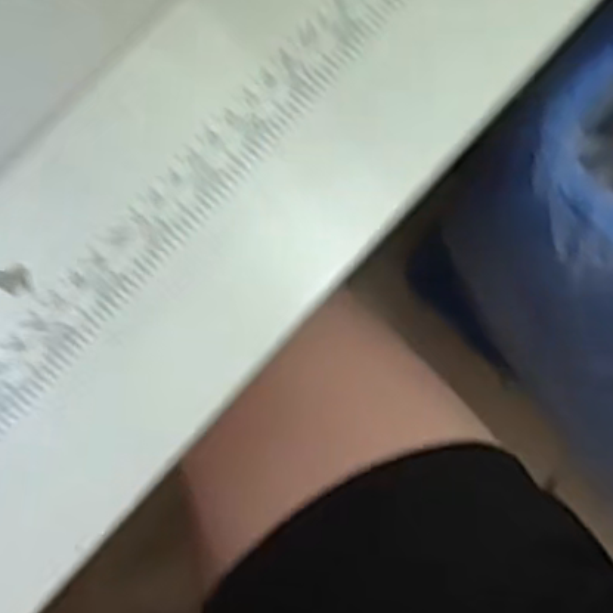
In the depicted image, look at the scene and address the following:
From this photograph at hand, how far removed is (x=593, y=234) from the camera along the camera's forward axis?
0.51 m

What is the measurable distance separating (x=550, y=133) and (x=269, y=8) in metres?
0.23

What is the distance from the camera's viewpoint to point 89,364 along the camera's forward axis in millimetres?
335

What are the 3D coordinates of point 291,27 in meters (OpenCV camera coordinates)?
(-0.005, -0.103, 0.342)

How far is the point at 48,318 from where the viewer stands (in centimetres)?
33.3

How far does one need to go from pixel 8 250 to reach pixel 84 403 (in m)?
0.06

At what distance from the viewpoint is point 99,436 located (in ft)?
1.09

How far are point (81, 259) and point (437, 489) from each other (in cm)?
25.9

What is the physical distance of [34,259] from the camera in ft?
1.10

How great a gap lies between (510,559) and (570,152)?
0.21 m

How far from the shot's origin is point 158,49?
342 millimetres

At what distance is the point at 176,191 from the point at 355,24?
0.297ft

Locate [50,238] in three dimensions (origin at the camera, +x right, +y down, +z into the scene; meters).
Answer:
(-0.091, -0.024, 0.335)

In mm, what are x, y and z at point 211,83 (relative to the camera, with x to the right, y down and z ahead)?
(-35, -82, 340)

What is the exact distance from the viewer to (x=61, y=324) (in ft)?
1.09

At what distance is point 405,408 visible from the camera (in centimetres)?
51.2

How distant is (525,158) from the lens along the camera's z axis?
20.50 inches

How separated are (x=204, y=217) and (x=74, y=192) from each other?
0.156 ft
